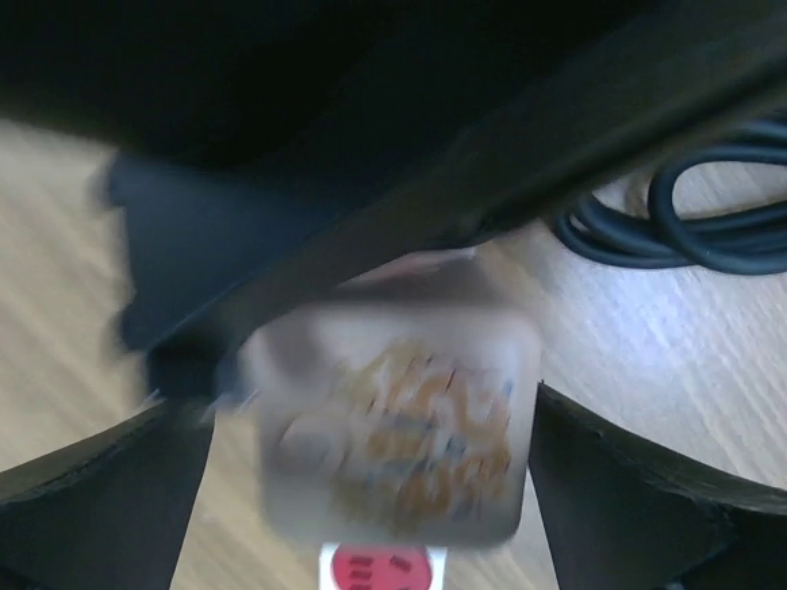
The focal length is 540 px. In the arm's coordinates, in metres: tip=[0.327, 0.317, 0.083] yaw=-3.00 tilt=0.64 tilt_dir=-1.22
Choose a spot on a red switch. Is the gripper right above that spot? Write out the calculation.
Red switch: at (386, 581)
Going straight down, the gripper lands at: (365, 398)
Error right in the picture ≈ 0.002 m
Error up in the picture ≈ -0.078 m
Picture right, in the arm's axes = (cos(yaw), sin(yaw)) = (cos(-3.00), sin(-3.00)) = (-0.990, -0.141)
Picture up, in the arm's axes = (-sin(yaw), cos(yaw)) = (0.141, -0.990)
Move = error right × picture right + error up × picture up = 0.002 × (-0.990, -0.141) + (-0.078) × (0.141, -0.990) = (-0.013, 0.077) m
New position = tip + move = (0.327, 0.317) + (-0.013, 0.077) = (0.314, 0.394) m
Distance to move = √((-0.013)² + 0.077²) = 0.078 m
Lined up (within 0.02 m)? 0.078 ≥ 0.02, so no
